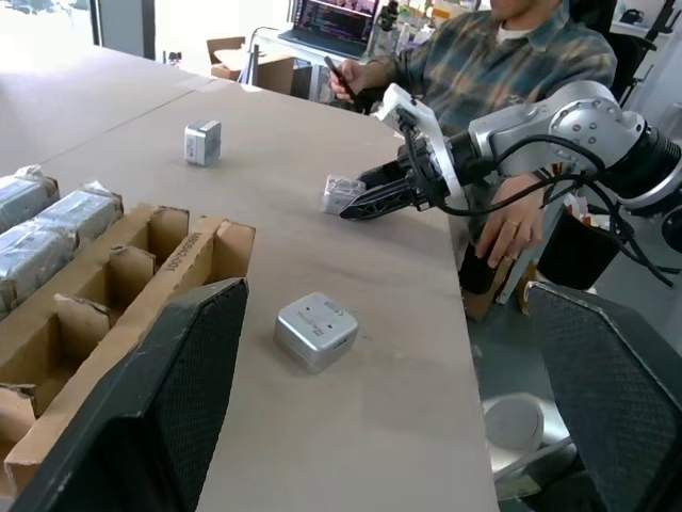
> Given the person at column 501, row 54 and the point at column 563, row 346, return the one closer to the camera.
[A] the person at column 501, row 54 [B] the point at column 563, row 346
[B]
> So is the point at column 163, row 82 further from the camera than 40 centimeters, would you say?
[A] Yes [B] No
[A]
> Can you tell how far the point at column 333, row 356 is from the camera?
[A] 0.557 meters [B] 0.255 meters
[B]
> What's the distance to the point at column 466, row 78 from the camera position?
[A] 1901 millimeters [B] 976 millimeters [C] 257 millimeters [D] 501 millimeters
[B]
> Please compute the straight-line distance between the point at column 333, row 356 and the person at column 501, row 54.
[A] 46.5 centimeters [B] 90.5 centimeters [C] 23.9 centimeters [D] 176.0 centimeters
[B]
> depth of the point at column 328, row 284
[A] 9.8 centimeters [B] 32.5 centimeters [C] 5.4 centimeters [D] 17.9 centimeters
[B]
